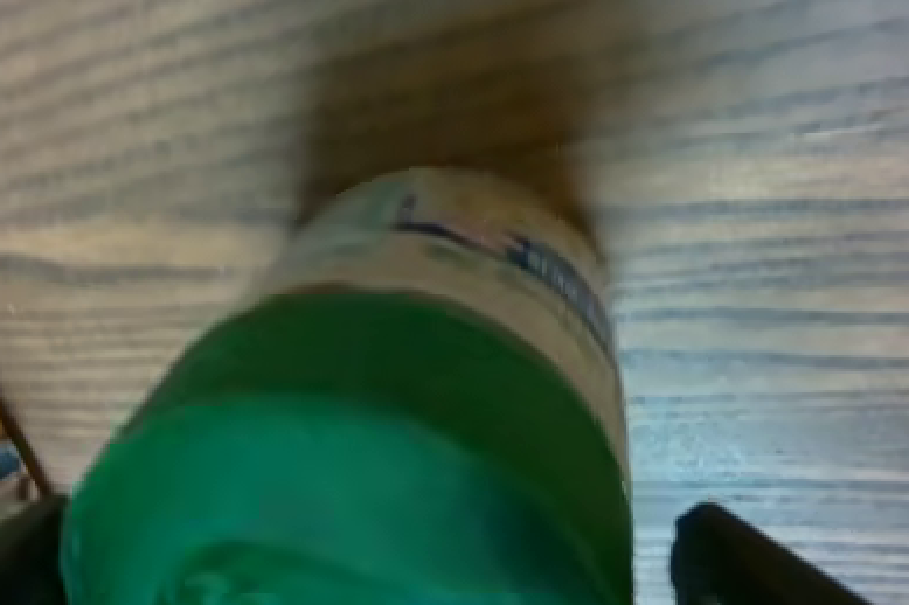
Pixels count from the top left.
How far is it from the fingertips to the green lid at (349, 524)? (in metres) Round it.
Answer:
0.03 metres.
